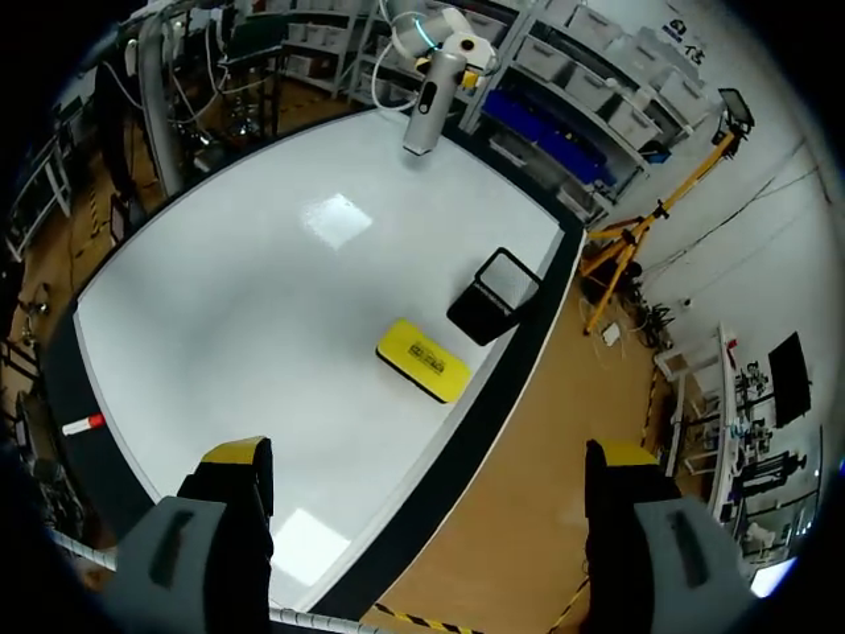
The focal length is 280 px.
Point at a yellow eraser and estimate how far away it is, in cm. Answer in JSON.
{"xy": [417, 357], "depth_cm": 31.7}
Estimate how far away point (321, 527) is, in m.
0.222
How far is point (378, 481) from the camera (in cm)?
26.6
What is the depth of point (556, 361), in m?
1.443
